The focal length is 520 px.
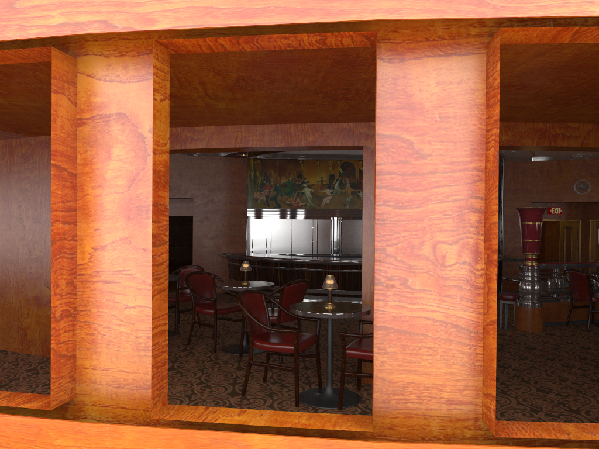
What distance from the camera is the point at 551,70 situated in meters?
2.95

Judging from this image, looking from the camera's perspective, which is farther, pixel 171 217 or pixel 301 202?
pixel 171 217

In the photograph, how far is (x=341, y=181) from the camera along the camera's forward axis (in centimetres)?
1396

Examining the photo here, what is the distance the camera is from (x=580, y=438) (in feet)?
5.99

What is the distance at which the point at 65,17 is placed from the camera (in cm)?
196

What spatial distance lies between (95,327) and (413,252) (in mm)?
1356

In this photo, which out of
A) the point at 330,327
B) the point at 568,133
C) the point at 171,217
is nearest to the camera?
the point at 330,327

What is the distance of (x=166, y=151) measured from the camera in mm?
2096

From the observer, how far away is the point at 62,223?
6.94ft

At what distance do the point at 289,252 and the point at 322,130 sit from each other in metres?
9.73

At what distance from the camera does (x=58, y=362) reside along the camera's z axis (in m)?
2.10

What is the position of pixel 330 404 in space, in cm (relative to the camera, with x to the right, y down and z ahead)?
(23, 130, 391)

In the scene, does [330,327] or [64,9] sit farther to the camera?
[330,327]

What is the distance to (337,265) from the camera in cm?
1115

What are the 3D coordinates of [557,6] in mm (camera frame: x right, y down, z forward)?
(870, -762, 1751)

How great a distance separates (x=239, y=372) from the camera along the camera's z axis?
189 inches

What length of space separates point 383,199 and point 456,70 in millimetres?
565

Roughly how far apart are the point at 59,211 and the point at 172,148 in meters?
2.78

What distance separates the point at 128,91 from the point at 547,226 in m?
16.8

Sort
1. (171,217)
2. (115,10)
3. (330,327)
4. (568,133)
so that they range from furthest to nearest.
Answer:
(171,217) > (568,133) > (330,327) > (115,10)

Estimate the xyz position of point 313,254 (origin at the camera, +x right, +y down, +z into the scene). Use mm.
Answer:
(390, 608, 14130)

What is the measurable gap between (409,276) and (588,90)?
228 cm

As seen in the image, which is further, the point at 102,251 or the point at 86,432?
the point at 102,251
